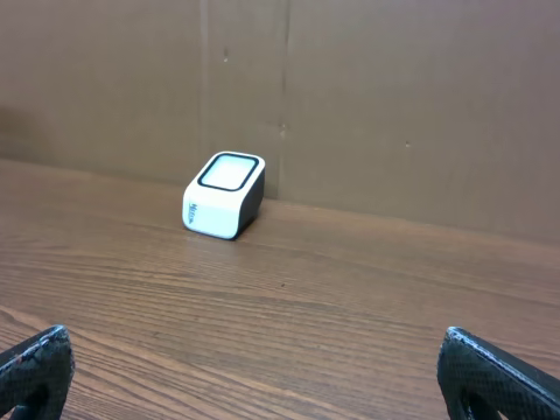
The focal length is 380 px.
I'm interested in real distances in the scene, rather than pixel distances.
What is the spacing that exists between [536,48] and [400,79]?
0.534 feet

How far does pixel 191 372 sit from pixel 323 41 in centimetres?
47.9

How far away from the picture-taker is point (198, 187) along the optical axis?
53.3 cm

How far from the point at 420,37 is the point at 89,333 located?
546 mm

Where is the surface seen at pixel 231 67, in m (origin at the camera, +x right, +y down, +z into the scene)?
(-0.080, -0.233, 0.611)

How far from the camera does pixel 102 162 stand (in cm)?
75.0

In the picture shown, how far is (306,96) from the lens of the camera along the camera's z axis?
59.7 centimetres

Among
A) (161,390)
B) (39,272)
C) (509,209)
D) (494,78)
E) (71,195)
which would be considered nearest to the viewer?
(161,390)

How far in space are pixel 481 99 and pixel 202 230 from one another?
1.404ft

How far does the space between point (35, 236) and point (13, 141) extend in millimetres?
431

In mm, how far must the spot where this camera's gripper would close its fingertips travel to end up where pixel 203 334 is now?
285

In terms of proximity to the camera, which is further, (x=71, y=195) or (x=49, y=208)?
(x=71, y=195)

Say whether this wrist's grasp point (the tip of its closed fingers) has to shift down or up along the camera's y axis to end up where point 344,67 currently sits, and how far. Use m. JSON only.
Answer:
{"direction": "up", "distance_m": 0.247}

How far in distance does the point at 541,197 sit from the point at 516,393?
0.595 meters

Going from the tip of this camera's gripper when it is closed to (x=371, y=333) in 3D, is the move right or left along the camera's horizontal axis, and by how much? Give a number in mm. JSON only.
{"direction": "right", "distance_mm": 96}

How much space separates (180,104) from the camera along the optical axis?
658 millimetres

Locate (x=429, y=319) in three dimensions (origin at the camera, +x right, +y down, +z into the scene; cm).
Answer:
(15.4, 11.3, 40.2)

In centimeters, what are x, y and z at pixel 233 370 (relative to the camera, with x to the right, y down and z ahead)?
(-4.0, 13.8, 32.2)

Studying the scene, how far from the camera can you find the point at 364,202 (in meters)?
0.634

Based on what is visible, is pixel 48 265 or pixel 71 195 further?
pixel 71 195

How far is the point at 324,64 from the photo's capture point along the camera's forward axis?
0.573 metres

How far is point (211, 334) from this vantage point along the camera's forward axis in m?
0.359

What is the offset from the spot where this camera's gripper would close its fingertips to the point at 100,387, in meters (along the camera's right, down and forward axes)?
(-0.138, 0.110, 0.201)

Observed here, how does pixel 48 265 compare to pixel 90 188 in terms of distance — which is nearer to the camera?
pixel 48 265

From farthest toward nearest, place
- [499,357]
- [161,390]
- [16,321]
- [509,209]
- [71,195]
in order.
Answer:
[71,195] → [509,209] → [16,321] → [161,390] → [499,357]

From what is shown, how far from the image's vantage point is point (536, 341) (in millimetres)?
382

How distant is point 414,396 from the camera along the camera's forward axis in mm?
314
